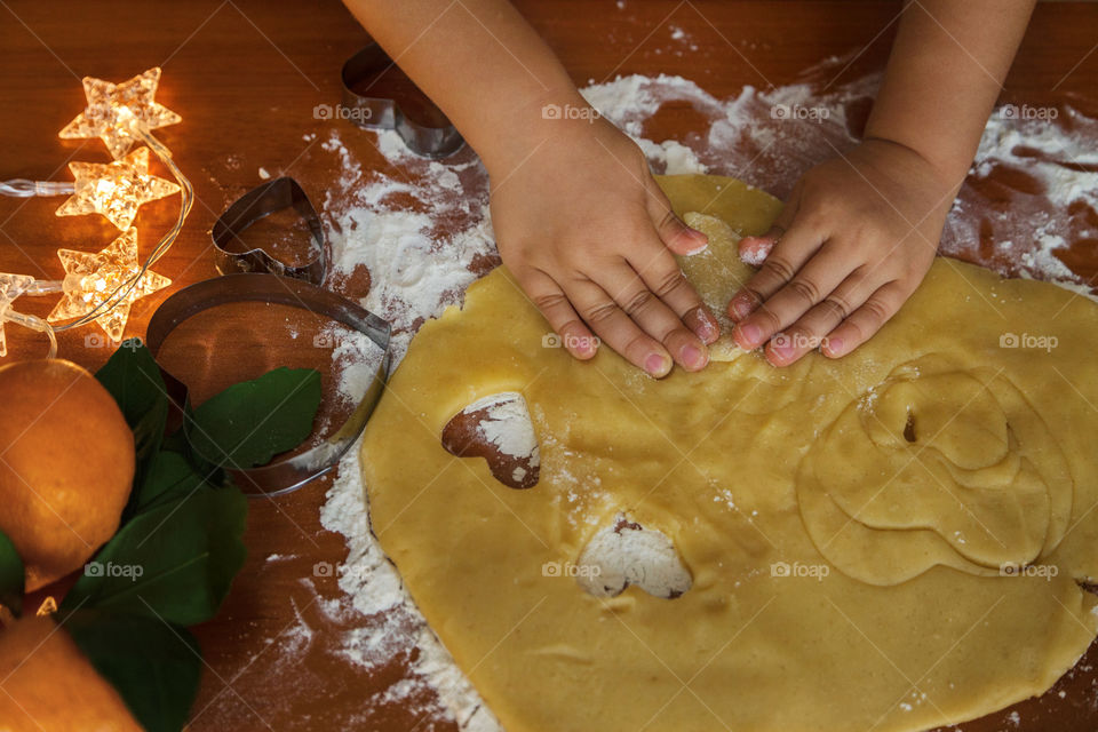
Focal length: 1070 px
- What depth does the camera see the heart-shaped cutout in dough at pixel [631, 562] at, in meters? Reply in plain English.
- From the viewpoint of this photo, the heart-shaped cutout in dough at pixel [631, 562] is 0.479 m away.
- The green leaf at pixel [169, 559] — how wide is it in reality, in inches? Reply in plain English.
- Edge to edge, the green leaf at pixel [169, 559] spans 2.0 in.
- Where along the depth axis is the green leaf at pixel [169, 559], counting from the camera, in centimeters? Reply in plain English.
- The estimated depth of the green leaf at pixel [169, 559] from the camera is 42.8 cm.
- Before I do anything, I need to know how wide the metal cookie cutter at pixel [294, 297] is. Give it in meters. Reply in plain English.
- The real-world width of the metal cookie cutter at pixel [294, 297] is close to 0.104 m.
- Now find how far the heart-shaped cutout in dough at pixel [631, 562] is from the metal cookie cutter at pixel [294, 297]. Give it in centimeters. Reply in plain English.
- The distance of the metal cookie cutter at pixel [294, 297] from the heart-shaped cutout in dough at pixel [631, 562] is about 21.0 cm.
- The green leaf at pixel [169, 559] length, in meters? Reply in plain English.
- A ruler laid along the green leaf at pixel [169, 559] would read about 0.082 m.
